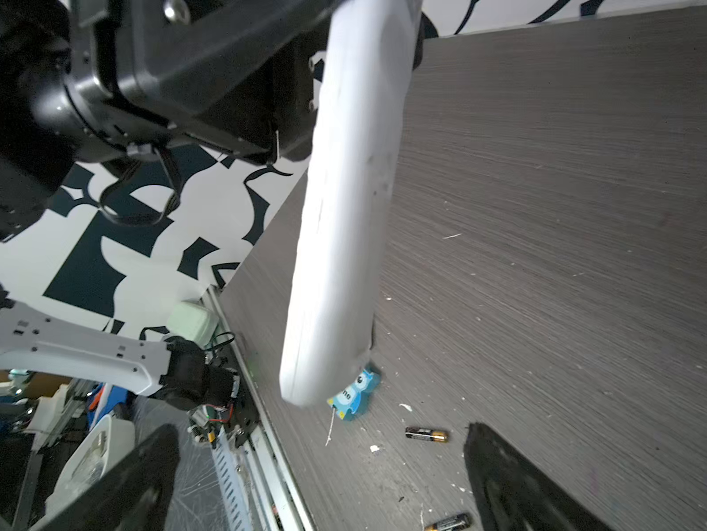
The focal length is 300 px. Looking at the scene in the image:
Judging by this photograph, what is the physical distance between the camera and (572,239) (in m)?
0.337

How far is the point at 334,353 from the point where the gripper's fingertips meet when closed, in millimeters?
25

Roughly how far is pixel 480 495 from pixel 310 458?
370 mm

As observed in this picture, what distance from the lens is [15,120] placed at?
13.6 cm

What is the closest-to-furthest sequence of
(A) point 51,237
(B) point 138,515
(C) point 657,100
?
(B) point 138,515
(C) point 657,100
(A) point 51,237

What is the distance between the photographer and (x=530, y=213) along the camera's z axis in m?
0.373

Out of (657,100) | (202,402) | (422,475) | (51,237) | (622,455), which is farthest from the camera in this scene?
(51,237)

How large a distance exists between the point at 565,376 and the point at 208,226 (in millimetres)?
719

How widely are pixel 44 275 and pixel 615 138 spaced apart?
3.150 ft

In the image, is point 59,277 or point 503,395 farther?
point 59,277

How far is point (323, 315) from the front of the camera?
9.4cm

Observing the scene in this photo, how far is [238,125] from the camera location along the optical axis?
12.7 cm

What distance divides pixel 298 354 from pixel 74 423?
1450mm

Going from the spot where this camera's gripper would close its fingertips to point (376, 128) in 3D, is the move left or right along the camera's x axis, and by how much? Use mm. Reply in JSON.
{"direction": "right", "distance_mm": 17}

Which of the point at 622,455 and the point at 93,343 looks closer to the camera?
the point at 622,455

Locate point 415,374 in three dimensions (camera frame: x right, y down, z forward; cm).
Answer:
(7.2, 12.4, 36.7)

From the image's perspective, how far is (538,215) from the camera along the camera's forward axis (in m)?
0.366

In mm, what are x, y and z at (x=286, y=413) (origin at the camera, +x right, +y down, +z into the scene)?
(-107, 216, 450)

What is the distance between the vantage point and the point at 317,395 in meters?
0.099

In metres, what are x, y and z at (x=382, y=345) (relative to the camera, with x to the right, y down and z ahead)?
(0.037, 0.102, 0.407)

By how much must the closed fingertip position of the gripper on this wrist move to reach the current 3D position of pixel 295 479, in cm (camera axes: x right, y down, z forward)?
(-7.0, 22.2, 30.2)

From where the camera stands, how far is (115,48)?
92mm

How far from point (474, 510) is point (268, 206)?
27.51 inches

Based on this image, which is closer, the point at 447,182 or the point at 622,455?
the point at 622,455

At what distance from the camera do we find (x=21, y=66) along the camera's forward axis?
12.6cm

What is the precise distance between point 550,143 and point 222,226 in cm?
67.0

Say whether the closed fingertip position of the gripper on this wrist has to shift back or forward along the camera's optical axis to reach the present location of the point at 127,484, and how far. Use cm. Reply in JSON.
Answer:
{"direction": "back", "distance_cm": 2.9}
